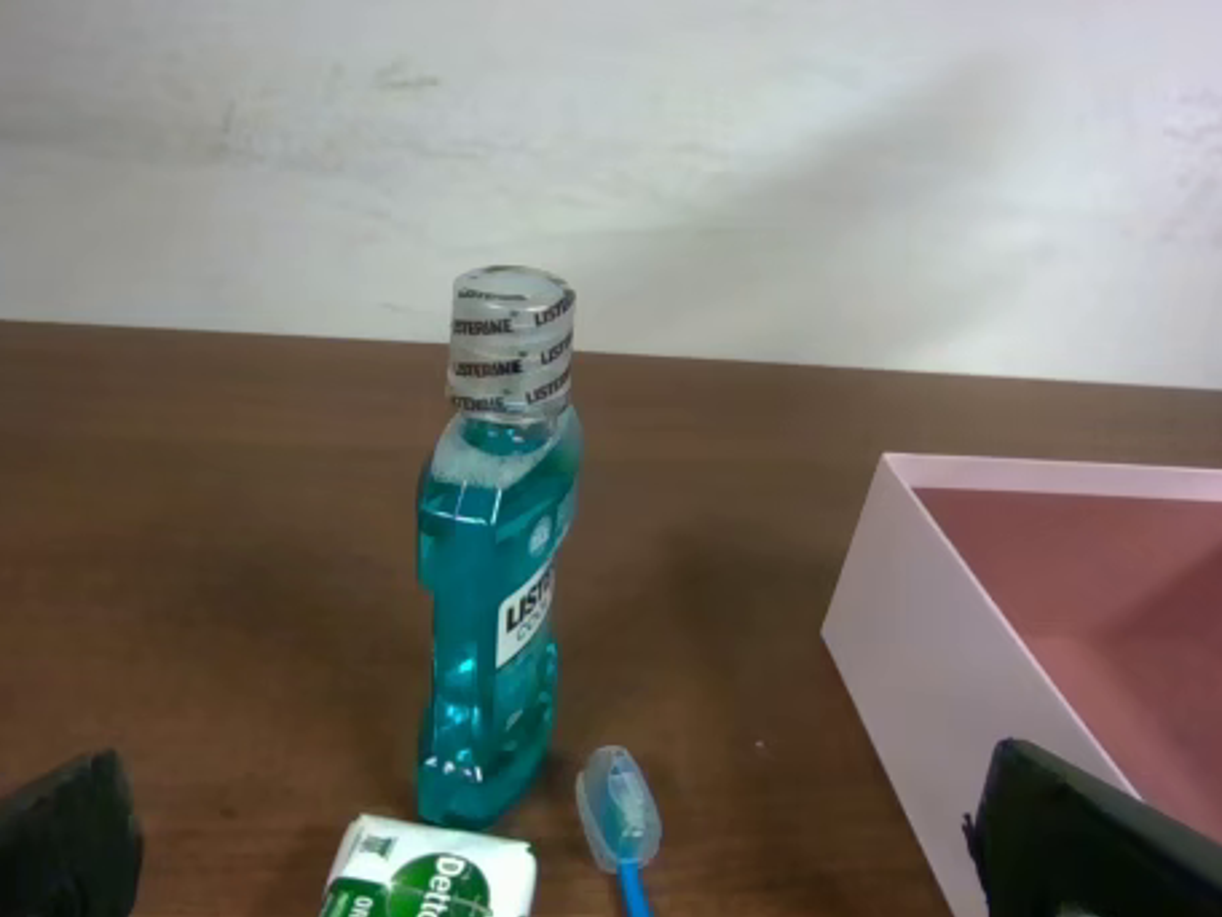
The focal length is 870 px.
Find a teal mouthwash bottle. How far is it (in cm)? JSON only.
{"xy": [499, 473], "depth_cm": 22.2}
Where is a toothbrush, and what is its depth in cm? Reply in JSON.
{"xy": [612, 800], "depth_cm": 27.6}
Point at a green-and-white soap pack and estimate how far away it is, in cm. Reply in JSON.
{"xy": [430, 888], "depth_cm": 23.1}
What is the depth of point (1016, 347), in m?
0.655
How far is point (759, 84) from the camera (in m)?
0.547
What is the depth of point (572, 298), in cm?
22.1
